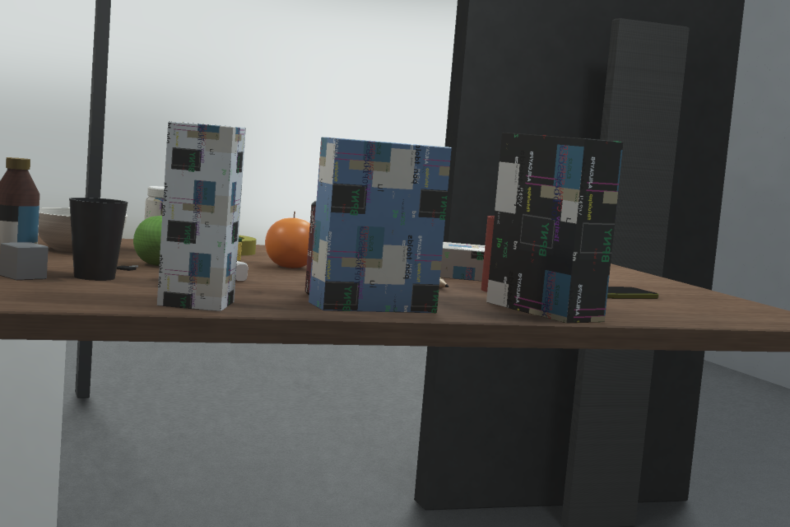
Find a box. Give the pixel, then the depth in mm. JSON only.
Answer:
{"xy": [378, 226], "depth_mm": 1412}

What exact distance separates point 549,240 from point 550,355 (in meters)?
1.778

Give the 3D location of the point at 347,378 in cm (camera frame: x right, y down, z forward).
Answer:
(-19.1, 46.4, 474.3)

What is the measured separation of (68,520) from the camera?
2.860 metres

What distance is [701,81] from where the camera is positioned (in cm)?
327.1

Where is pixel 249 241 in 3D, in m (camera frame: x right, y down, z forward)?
(-0.235, -0.035, 1.902)

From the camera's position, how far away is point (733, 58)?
10.816 ft

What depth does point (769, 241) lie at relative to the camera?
5.458 metres

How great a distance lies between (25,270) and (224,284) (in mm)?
281

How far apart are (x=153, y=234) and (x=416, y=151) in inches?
17.38

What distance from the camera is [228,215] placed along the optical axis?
4.356 feet

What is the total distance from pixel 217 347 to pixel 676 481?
2381 mm

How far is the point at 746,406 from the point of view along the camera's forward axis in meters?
4.843

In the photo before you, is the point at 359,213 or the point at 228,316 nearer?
the point at 228,316

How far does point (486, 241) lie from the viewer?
1701mm

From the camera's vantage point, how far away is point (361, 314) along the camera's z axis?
1.401 meters

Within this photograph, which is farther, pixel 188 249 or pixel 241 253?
pixel 241 253

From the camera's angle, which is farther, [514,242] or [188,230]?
[514,242]
